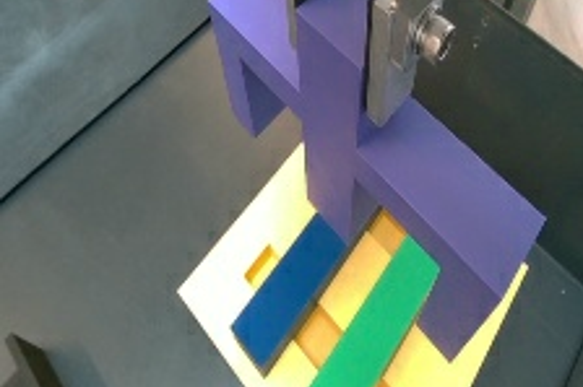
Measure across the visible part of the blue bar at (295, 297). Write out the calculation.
Actual size ≈ 4.0 cm
Endpoints: (268, 278), (310, 308)
Size in the image = √((310 − 268)² + (308 − 278)²) = 52 px
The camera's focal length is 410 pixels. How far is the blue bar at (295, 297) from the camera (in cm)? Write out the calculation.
Depth = focal length × actual size ÷ size in the image = 410 × 4.0 ÷ 52 = 31.5 cm
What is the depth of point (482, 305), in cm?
14.5
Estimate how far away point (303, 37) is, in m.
0.149
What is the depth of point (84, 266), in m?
0.426
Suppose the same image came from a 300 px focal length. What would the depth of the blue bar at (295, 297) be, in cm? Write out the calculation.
Depth = focal length × actual size ÷ size in the image = 300 × 4.0 ÷ 52 = 23.1 cm
